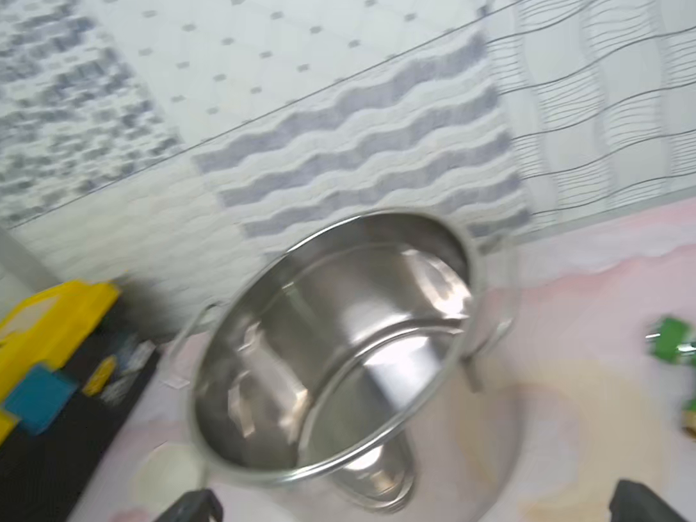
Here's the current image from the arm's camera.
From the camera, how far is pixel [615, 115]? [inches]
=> Depth: 18.5in.
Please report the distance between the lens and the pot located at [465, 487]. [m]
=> Roughly 0.317m from the viewpoint.
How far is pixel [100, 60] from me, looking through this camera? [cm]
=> That's 56.9cm.
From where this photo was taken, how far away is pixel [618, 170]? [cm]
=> Depth: 50.4cm.
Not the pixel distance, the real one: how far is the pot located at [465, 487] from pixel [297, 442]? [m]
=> Best guess: 0.227m.
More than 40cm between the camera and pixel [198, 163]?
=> Yes
